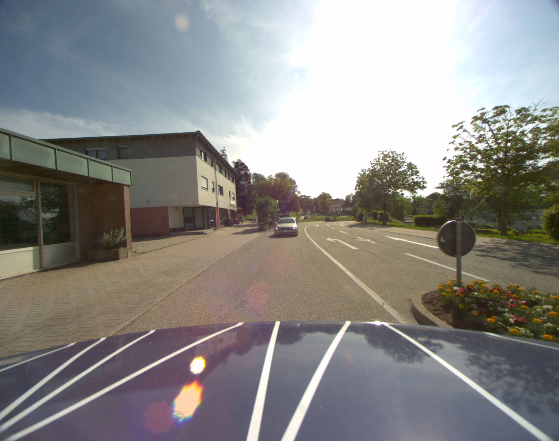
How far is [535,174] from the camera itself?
31.8ft

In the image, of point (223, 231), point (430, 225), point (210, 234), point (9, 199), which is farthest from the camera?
point (430, 225)

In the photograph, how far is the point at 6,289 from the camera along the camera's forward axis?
5.16 m

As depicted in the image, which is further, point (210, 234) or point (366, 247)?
point (210, 234)

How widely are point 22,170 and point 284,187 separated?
1193 inches

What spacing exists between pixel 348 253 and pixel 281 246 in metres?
3.83

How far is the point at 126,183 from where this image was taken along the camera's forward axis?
8.12m

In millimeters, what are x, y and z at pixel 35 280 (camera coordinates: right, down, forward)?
(-6959, 1698, 5903)

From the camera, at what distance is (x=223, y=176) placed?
93.4 feet

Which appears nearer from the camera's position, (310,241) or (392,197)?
(310,241)

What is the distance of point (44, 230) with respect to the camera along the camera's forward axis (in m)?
6.82

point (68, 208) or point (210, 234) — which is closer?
point (68, 208)

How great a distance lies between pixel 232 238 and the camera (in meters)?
16.2

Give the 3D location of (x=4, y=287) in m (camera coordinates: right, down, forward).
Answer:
(-7.06, 1.71, 5.32)

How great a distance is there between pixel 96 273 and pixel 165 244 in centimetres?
692

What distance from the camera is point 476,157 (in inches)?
446

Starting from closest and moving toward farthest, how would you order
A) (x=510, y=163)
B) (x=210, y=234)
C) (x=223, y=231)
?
(x=510, y=163) < (x=210, y=234) < (x=223, y=231)

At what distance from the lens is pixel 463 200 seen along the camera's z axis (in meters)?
30.2

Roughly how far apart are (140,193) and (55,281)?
15.0m

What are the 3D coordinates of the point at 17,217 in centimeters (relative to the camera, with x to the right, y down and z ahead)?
(-776, -9, 611)

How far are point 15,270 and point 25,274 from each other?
0.26m

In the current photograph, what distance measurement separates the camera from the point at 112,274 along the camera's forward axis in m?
6.32

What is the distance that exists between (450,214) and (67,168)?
4091 centimetres
